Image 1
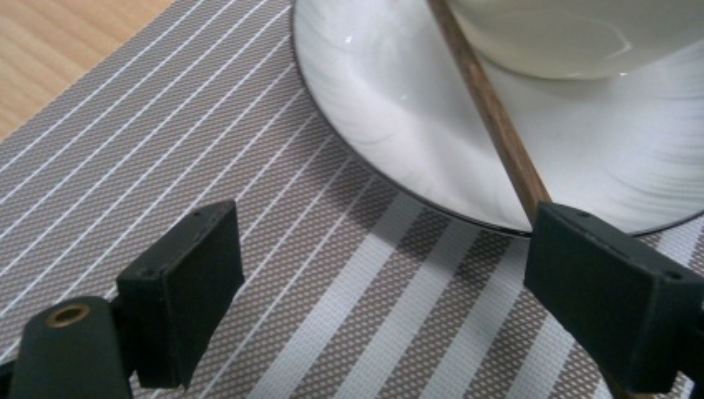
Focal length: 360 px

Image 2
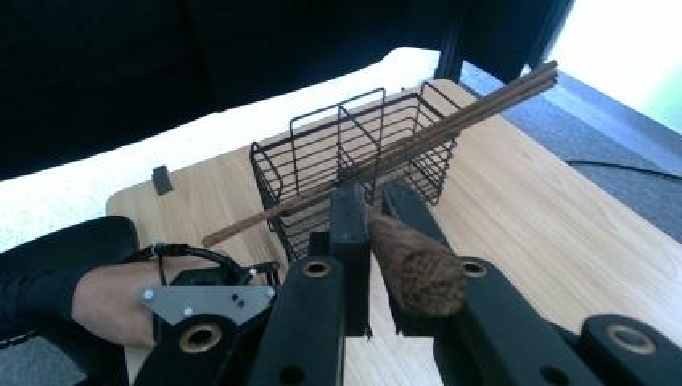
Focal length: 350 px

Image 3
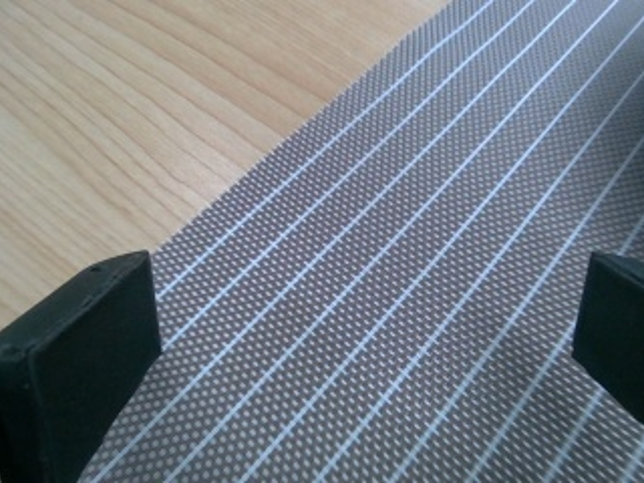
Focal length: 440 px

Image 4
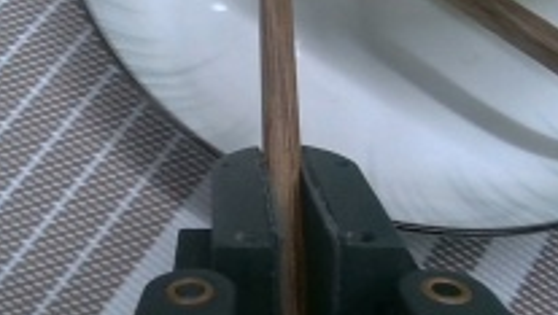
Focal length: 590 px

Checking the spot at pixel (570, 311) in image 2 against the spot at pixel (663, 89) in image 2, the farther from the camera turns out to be the spot at pixel (663, 89) in image 2.
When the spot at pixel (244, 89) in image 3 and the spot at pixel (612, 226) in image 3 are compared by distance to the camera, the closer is the spot at pixel (612, 226) in image 3.
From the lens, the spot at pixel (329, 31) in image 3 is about 17 centimetres away.
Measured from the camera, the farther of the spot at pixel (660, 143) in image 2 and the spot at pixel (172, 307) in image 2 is the spot at pixel (660, 143) in image 2.
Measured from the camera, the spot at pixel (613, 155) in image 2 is 140 centimetres away.
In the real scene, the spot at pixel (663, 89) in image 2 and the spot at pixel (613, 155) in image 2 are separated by 32 centimetres, point to point.
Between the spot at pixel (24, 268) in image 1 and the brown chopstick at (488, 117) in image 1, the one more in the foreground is the brown chopstick at (488, 117) in image 1.
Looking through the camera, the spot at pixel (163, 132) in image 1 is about 16 centimetres away.
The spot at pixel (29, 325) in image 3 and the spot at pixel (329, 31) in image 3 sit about 15 centimetres from each other.
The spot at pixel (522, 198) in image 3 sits 13 centimetres from the camera.
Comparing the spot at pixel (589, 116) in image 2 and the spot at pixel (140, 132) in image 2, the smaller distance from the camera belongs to the spot at pixel (140, 132) in image 2.
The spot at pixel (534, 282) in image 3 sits 12 centimetres from the camera.
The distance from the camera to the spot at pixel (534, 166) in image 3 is 14 centimetres.
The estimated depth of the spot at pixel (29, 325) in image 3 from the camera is 6 centimetres.
